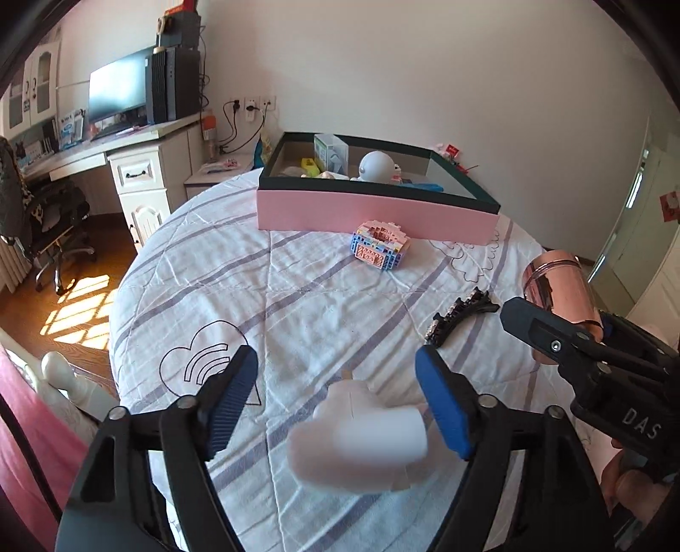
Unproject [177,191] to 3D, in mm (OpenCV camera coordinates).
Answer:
(-704, -397, 978)

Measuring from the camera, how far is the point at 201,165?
3.773ft

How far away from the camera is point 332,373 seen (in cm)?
15.2

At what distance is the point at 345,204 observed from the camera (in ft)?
0.836

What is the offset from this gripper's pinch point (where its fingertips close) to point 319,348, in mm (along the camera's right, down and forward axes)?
(-9, 10, 35)

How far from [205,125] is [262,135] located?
1.064 ft

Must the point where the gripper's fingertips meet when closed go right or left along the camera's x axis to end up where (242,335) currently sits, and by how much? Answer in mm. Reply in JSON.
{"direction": "left", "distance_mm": 60}

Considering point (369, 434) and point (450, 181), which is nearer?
point (369, 434)

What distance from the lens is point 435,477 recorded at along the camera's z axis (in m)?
0.104

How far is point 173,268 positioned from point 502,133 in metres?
1.835

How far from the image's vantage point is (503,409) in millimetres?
63

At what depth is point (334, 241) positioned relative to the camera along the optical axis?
0.260 metres

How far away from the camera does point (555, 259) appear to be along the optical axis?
111 millimetres

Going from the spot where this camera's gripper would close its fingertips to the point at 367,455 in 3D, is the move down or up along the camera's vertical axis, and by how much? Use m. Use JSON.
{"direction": "down", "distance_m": 0.032}

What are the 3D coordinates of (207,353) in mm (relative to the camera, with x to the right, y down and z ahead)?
(-81, 47, 149)

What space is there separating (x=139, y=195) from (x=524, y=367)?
130.7cm

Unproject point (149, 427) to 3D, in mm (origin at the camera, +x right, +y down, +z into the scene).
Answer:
(-58, 46, 56)

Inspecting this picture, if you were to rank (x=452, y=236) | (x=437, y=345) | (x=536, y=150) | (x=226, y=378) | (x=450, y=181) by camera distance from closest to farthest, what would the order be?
(x=226, y=378), (x=437, y=345), (x=452, y=236), (x=450, y=181), (x=536, y=150)

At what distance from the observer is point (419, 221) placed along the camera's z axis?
0.272 meters

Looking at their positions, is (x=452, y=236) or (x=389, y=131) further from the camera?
(x=389, y=131)

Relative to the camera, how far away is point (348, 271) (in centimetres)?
22.7

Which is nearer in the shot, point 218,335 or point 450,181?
point 218,335

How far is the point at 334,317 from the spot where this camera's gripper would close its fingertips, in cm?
5.6

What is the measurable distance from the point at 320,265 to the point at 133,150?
3.511 ft

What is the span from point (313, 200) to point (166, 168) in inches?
38.43

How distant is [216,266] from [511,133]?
6.085 ft

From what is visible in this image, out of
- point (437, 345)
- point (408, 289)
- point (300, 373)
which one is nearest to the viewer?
point (300, 373)
